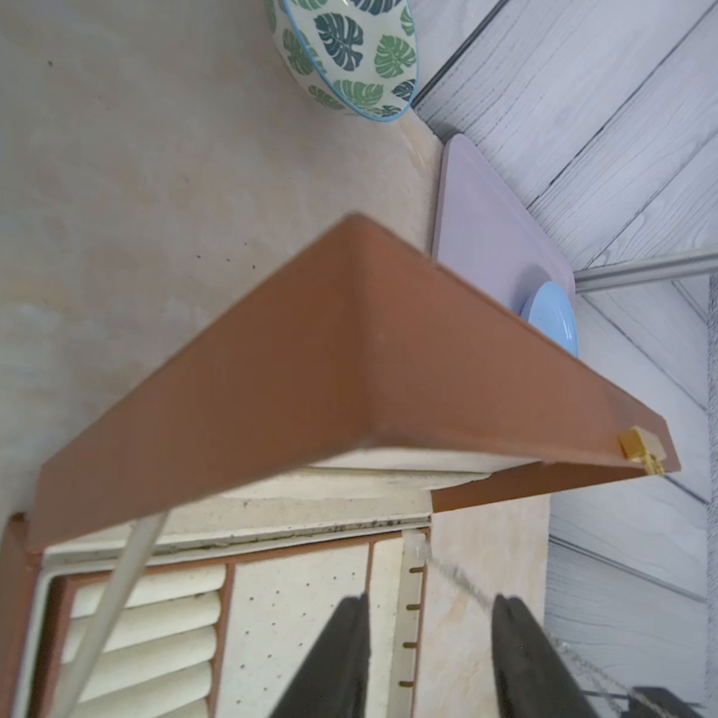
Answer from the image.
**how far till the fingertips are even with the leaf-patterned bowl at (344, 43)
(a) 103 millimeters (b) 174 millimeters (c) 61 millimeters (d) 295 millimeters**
(d) 295 millimeters

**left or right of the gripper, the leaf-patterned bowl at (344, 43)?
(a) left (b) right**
(a) left

